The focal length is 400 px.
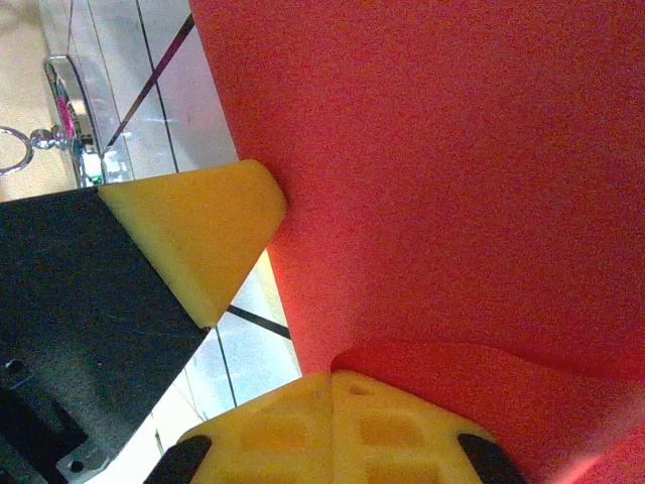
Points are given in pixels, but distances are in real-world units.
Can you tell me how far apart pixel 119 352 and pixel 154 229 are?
0.084 ft

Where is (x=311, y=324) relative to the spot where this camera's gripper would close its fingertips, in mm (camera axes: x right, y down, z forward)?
(-5, -13, 16)

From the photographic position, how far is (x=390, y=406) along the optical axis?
7.2cm

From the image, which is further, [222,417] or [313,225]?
[313,225]

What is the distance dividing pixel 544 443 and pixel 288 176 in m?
0.07

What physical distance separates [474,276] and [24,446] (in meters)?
0.10

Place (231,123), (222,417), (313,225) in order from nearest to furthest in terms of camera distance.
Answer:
1. (222,417)
2. (313,225)
3. (231,123)

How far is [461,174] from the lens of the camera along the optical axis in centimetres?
6.0

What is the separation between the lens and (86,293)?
7.5cm

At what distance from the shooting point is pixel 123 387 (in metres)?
0.08

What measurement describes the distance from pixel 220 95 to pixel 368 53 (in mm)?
63

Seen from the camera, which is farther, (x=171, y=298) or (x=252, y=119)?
(x=252, y=119)

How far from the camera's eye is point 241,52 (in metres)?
0.10

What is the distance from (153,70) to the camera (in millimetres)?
167

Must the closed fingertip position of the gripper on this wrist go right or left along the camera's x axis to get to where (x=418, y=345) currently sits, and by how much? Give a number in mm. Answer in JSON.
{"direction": "right", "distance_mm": 17}

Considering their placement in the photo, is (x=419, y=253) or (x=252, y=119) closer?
(x=419, y=253)

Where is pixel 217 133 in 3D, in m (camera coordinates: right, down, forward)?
(-0.034, -0.037, 0.130)

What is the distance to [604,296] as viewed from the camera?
0.05 metres

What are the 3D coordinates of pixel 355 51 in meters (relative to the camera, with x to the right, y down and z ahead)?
(0.006, -0.035, 0.071)

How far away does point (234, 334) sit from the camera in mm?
168

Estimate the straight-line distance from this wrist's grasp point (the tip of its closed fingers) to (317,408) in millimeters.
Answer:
22

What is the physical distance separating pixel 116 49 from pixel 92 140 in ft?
0.53

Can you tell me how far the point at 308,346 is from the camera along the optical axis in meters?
0.11

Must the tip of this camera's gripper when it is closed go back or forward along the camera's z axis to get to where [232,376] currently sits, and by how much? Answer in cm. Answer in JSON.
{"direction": "forward", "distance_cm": 9.3}

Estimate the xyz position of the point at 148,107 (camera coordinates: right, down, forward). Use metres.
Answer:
(-0.083, -0.066, 0.188)

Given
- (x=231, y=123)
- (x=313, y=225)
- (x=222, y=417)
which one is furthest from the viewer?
(x=231, y=123)

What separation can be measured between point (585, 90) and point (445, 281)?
0.113 ft
